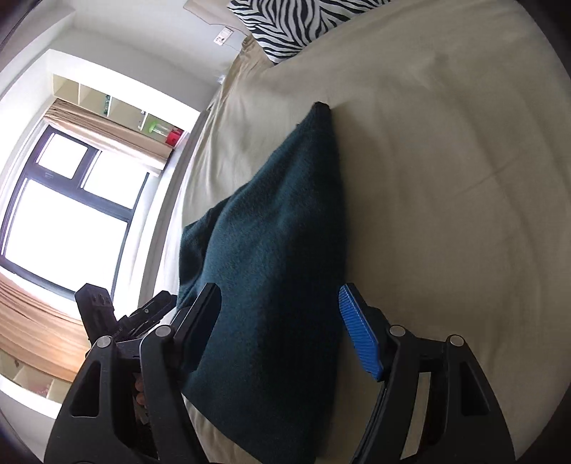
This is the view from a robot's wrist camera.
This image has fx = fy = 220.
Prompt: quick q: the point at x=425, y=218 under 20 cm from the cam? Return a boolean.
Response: True

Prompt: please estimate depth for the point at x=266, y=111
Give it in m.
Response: 0.358 m.

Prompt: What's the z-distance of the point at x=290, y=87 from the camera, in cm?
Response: 32.9 cm.

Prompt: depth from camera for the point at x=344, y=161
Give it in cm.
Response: 19.3 cm.

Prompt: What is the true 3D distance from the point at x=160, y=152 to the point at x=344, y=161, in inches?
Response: 105.7 in.

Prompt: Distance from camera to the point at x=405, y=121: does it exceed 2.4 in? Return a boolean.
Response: True

